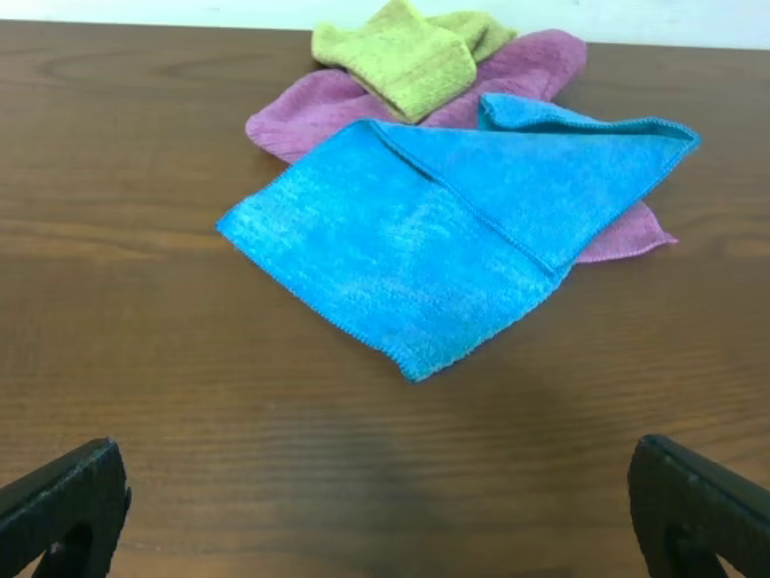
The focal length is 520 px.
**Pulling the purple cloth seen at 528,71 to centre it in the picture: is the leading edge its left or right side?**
left

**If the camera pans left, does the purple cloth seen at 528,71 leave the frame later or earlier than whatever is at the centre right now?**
earlier

